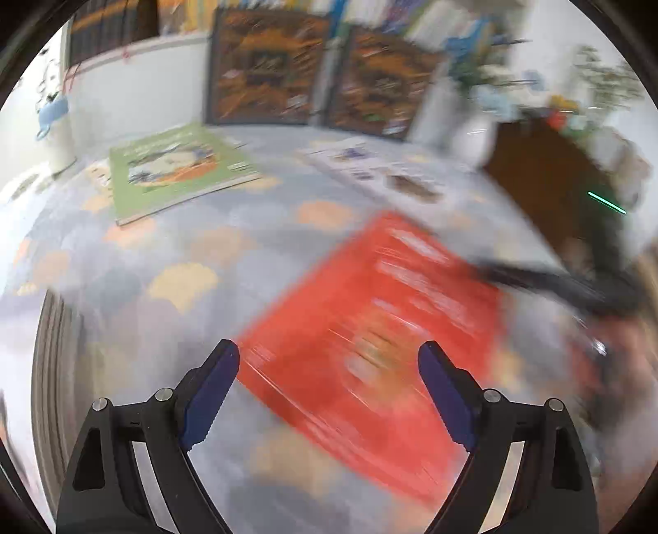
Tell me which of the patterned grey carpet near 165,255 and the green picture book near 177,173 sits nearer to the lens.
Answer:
The patterned grey carpet
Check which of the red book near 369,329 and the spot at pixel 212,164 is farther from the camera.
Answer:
The spot at pixel 212,164
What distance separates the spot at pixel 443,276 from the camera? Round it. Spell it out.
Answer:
Twenty-three centimetres
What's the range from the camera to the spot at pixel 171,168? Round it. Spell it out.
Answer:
Twenty-five centimetres
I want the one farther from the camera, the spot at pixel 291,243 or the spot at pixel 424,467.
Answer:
The spot at pixel 291,243
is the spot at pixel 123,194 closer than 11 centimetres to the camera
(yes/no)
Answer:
No
